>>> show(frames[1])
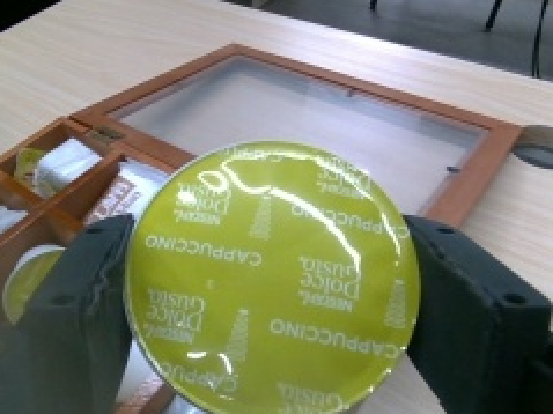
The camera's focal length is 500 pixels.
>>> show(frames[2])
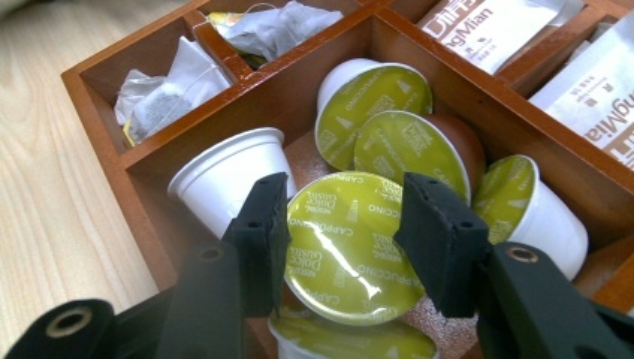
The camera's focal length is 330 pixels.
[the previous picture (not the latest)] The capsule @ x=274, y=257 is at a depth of eighty-six millimetres.
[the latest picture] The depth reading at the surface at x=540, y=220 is ninety-six millimetres.
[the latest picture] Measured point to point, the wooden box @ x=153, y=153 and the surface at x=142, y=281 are sixty-nine millimetres apart.
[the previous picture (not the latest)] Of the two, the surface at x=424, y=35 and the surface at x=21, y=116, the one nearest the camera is the surface at x=21, y=116.
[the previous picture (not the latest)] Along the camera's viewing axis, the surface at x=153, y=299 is eighty-five millimetres out.
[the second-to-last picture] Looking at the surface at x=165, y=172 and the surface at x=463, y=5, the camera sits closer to the surface at x=165, y=172.
